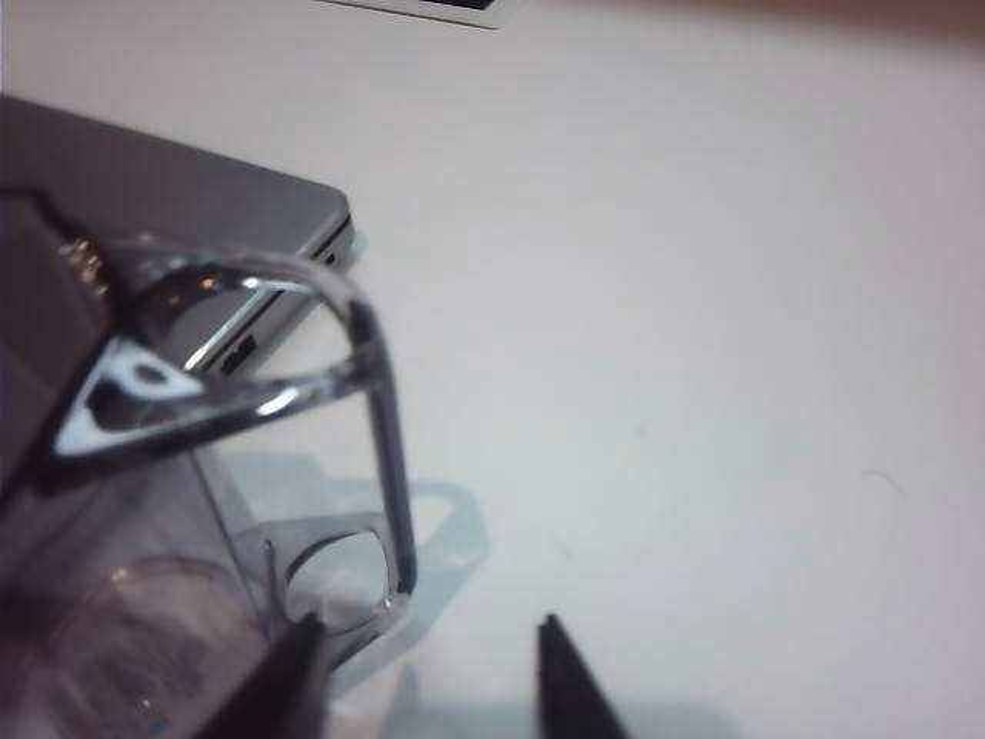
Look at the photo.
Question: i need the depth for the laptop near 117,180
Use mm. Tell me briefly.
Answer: That's 237 millimeters.

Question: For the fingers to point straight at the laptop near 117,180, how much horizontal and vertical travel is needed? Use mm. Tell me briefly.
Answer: 124 millimeters to the left and 11 millimeters up.

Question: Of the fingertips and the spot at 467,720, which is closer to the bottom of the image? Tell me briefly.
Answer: The spot at 467,720 is nearer the bottom of the image than the fingertips.

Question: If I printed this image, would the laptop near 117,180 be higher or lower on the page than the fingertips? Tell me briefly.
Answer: The laptop near 117,180 is higher in the image.

